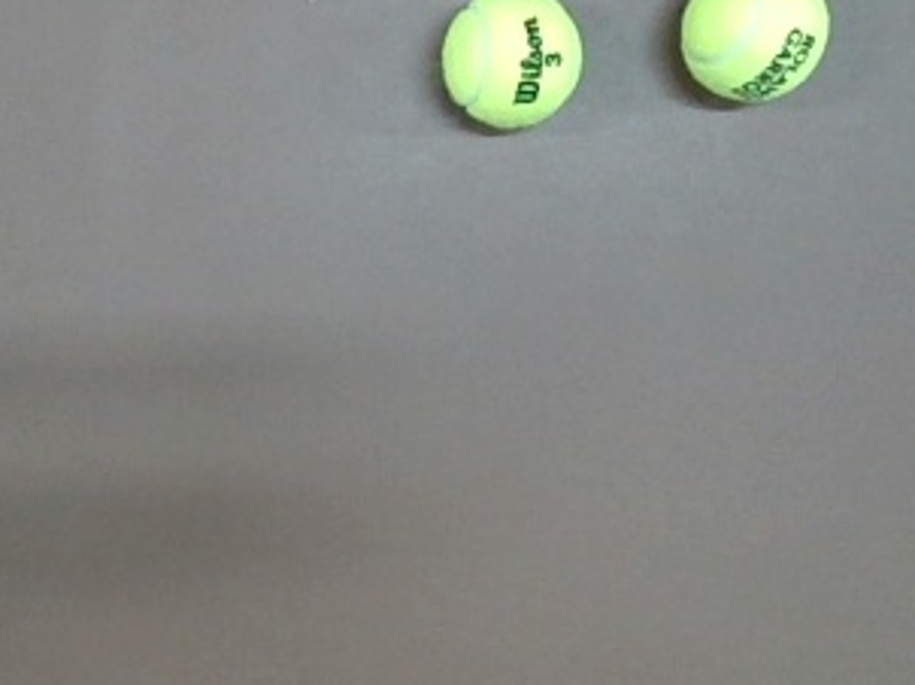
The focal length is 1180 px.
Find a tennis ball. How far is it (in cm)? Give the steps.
Location: (513, 46)
Opposite edges: (462, 107), (562, 6)
Apparent size = sqrt((562 - 462)**2 + (107 - 6)**2) = 142 px
True size ~ 6.7 cm
Distance from the camera = focal length * true size / apparent size = 1180 * 6.7 / 142 = 55.7 cm
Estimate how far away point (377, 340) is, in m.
0.629
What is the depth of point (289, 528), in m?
0.640
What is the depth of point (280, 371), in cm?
63.2
